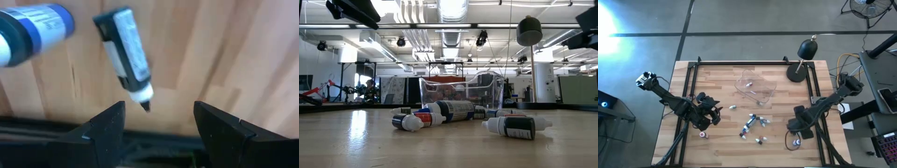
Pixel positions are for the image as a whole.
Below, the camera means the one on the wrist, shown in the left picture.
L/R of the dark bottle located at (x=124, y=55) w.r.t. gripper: left
